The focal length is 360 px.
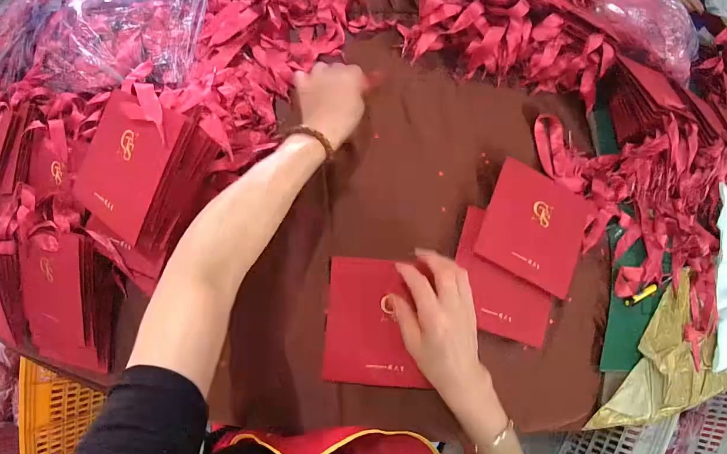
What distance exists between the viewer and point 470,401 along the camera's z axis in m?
0.296

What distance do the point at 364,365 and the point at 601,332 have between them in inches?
12.92

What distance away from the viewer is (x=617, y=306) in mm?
405

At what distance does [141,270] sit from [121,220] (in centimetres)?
6.1

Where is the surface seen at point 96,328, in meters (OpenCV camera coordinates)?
(-0.324, 0.125, 0.343)

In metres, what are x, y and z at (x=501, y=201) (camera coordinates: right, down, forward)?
(0.170, -0.032, 0.423)

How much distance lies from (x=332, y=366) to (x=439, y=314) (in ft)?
0.475

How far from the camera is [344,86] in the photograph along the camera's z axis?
0.378m

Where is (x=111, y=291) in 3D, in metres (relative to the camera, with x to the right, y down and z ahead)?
(-0.314, 0.081, 0.370)

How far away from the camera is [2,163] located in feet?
1.024

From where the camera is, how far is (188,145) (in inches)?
12.61

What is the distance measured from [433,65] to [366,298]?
339mm

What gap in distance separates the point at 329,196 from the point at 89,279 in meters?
0.312

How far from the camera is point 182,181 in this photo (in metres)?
0.329

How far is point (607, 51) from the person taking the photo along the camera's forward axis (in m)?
0.399

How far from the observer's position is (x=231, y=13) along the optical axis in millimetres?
430

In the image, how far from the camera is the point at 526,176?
0.430 meters
